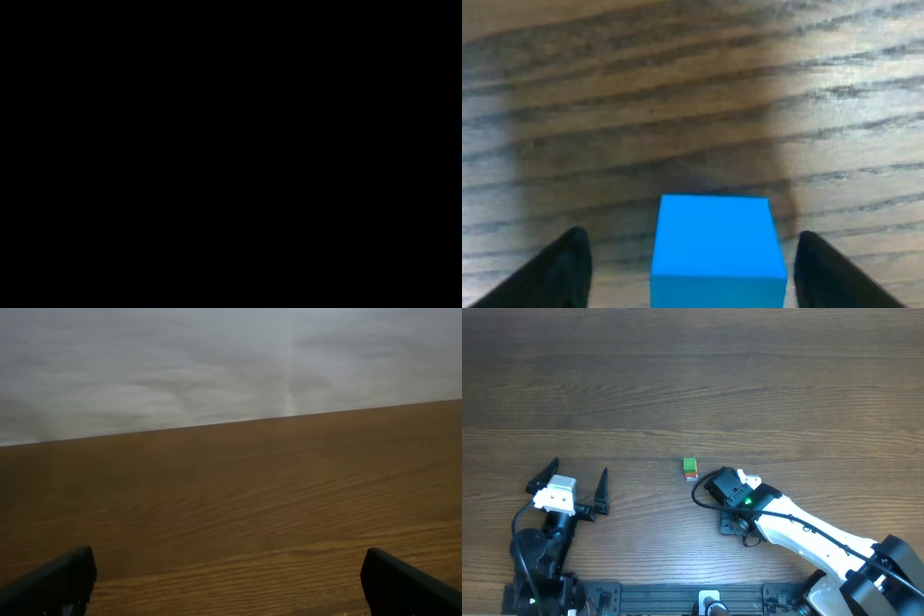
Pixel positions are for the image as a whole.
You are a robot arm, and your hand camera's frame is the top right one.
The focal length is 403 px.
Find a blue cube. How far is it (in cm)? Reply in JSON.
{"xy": [717, 264], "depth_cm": 7.5}
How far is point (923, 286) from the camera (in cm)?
10.7
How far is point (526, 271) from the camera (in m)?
0.079
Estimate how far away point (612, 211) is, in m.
0.098
